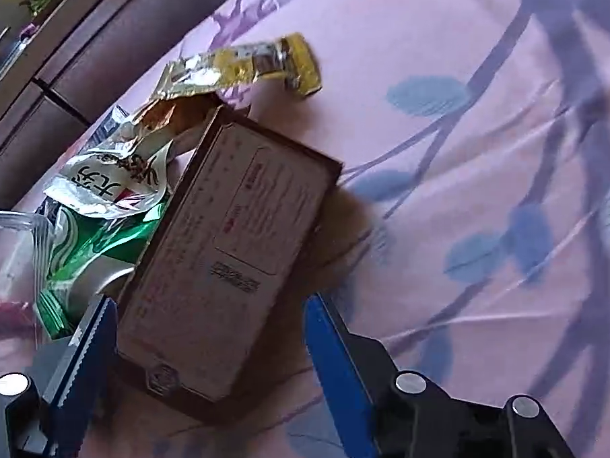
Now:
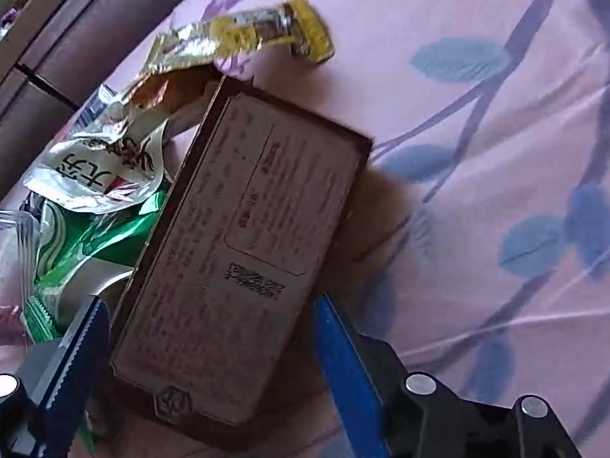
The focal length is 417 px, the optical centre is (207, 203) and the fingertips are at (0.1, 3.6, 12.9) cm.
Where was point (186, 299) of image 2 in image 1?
[177, 290]
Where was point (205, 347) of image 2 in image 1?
[191, 332]
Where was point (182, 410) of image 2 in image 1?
[170, 384]
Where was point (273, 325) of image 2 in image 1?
[249, 316]
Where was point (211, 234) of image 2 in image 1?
[201, 237]
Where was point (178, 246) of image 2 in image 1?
[172, 246]
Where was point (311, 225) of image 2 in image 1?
[284, 234]
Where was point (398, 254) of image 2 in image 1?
[360, 261]
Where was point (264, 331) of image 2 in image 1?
[241, 320]
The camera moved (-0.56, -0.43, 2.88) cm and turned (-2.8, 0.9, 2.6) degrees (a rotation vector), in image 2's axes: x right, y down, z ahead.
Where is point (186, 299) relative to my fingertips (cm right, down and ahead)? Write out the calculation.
Match in image 1: (177, 290)
Lens distortion: small
With the camera's turn undone = (177, 290) rotated by (2.8, -0.9, -2.6) degrees = (174, 270)
Shift in y = 270 - 299 = -29 px
Pixels from centre = 270 - 203 = 67 px
Depth = (focal length * move down - pixels from centre * move ahead) / shift = (417 * (-0.43) - 67 * 2.88) / (-29) = (-179.31 - 192.96) / (-29) = -372.27 / (-29) = 12.8 cm
Right of the camera = (x - centre x) * depth / focal length = (186 - 207) * 12.8 / 417 = -0.6 cm
Down from the camera = (y - centre y) * depth / focal length = (299 - 203) * 12.8 / 417 = 2.9 cm
Offset = (right, down, depth) - fingertips = (-0.6, 2.9, 12.8) - (0.1, 3.6, 12.9) = (-0.7, -0.7, -0.1) cm
Between the fingers? yes
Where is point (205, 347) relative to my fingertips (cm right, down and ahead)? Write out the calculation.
Match in image 1: (191, 332)
Lens distortion: small
With the camera's turn undone = (191, 332) rotated by (2.8, -0.9, -2.6) degrees = (190, 311)
Shift in y = 311 - 347 = -36 px
Pixels from centre = 311 - 203 = 108 px
Depth = (focal length * move down - pixels from centre * move ahead) / shift = (417 * (-0.43) - 108 * 2.88) / (-36) = (-179.31 - 311.04) / (-36) = -490.35 / (-36) = 13.6 cm
Right of the camera ~ -0.1 cm
Down from the camera ~ 4.9 cm
Offset = (right, down, depth) - fingertips = (-0.1, 4.9, 13.6) - (0.1, 3.6, 12.9) = (-0.2, 1.3, 0.7) cm
Between the fingers? maybe
